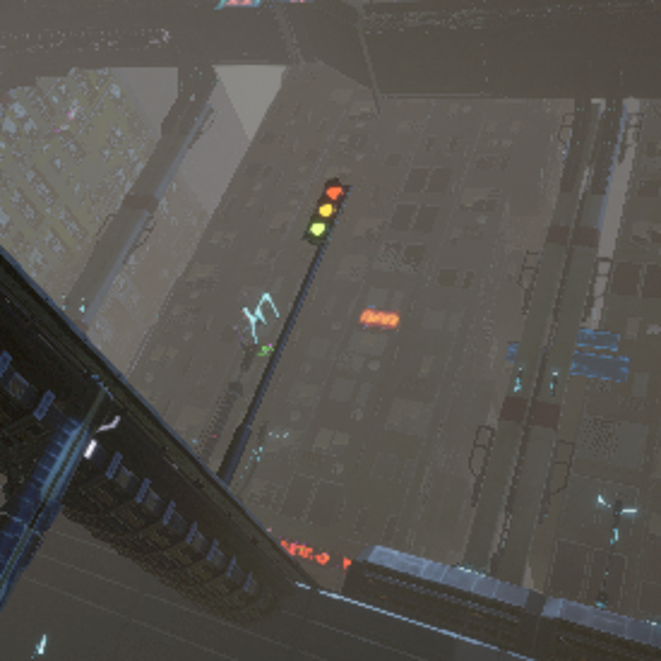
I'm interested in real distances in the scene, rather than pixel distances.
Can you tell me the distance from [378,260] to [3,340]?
33.5m

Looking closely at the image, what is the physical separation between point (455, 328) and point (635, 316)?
9.06 m

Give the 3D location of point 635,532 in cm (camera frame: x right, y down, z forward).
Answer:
(1285, 856, 3392)

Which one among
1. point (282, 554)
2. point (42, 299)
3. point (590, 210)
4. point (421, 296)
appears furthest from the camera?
point (421, 296)

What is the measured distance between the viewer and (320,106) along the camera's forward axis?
184 feet

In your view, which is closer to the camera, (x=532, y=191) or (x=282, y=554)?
(x=282, y=554)

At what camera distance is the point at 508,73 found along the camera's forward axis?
38.1 m

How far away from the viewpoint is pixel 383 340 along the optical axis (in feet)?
137

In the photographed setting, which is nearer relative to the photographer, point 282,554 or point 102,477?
point 102,477

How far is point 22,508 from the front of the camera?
1349cm

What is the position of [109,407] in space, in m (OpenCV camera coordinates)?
(-4.86, 1.66, 16.45)

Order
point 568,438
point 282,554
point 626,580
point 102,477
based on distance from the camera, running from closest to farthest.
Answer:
point 102,477 < point 282,554 < point 626,580 < point 568,438

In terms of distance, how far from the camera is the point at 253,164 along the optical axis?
5251 cm

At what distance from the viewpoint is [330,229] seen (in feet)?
74.8

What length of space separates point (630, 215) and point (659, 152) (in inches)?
188

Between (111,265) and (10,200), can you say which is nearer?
(111,265)

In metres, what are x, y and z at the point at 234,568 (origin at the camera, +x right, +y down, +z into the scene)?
(-2.74, 6.60, 21.35)

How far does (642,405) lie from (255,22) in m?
29.3

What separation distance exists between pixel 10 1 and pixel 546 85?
35.0 meters

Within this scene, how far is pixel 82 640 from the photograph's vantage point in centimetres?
2607

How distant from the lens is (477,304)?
43.8 meters

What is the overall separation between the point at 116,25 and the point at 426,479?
33.9m

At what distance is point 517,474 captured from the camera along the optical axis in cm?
3027
